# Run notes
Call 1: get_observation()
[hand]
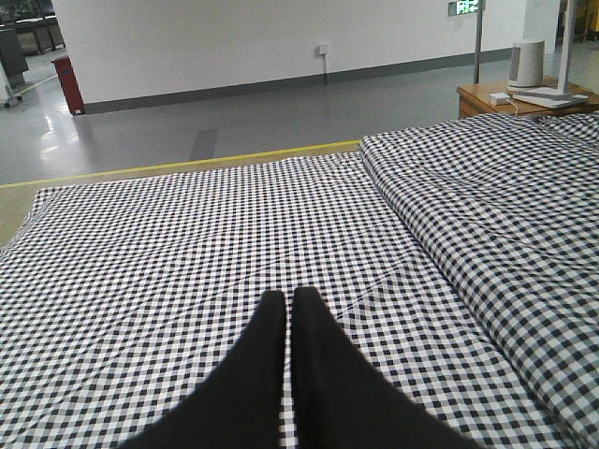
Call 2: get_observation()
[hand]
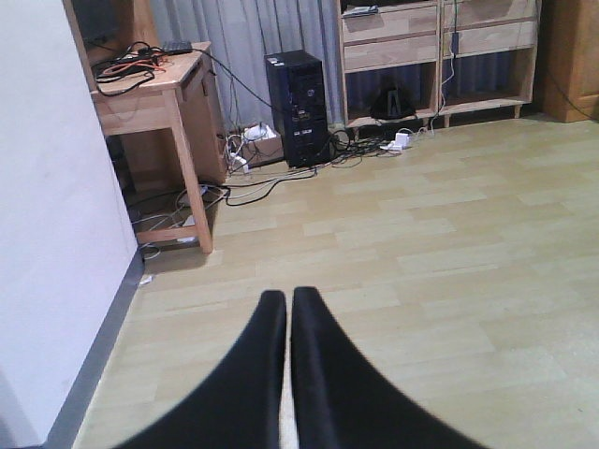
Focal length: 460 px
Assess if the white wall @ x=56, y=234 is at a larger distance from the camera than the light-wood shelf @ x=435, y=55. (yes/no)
No.
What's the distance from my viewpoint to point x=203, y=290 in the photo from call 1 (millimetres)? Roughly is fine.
914 millimetres.
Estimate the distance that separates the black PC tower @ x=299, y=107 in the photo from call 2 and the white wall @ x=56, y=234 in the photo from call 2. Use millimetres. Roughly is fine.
1607 millimetres.
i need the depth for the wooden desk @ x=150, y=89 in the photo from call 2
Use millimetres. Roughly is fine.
1679 millimetres.
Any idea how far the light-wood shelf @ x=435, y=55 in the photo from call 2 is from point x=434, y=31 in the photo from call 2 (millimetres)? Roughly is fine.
138 millimetres.
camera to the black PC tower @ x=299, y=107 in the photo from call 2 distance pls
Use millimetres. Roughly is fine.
2568 millimetres.
